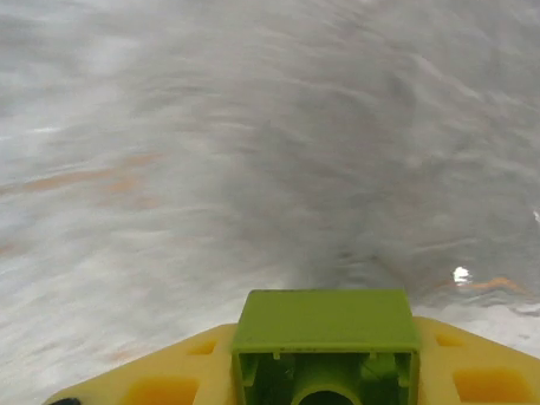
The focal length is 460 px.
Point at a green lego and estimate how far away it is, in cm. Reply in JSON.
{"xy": [326, 360], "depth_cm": 8.0}
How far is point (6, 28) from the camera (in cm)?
11.4
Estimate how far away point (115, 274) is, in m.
0.123
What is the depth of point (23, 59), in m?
0.115
